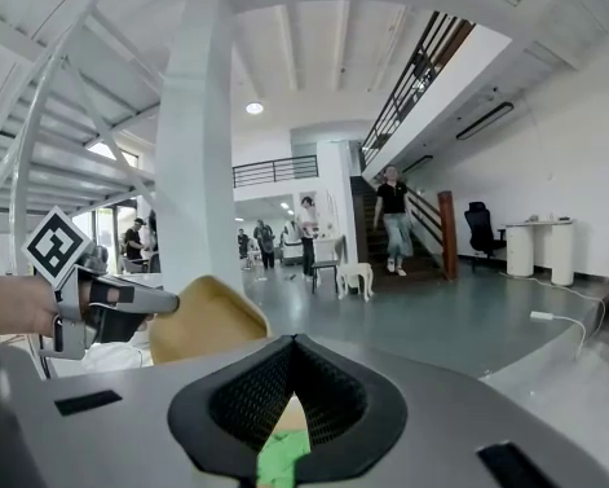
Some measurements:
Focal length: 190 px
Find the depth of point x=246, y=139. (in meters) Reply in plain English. Measured from the camera, point x=246, y=139 is 6.262 m away.
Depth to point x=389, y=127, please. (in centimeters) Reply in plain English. From where the picture was taken, point x=389, y=127 is about 414.6 cm away.
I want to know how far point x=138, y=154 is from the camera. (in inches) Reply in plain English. The depth of point x=138, y=154 is 196.7 in.
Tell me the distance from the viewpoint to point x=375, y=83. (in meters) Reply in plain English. Point x=375, y=83 lies at roughly 5.373 m from the camera.
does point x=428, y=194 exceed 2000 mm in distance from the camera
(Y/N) Y
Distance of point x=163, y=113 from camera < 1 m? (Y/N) Y
